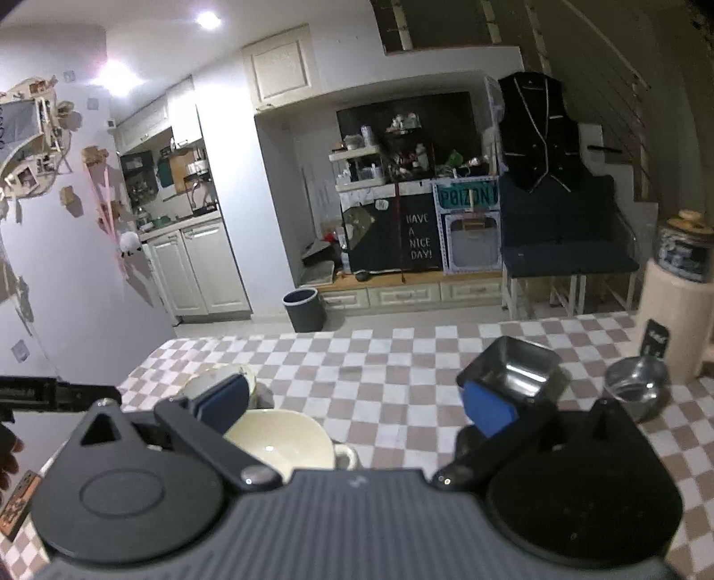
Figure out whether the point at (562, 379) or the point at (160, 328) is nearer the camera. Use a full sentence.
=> When the point at (160, 328) and the point at (562, 379) are compared by distance to the camera, the closer is the point at (562, 379).
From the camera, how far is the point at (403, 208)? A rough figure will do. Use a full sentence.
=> The camera sees the point at (403, 208) at a depth of 2.0 m.
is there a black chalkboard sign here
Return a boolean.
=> true
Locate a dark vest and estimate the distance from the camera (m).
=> (538, 134), 1.5 m
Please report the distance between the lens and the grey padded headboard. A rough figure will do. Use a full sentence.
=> This image doesn't seem to have a grey padded headboard in it.
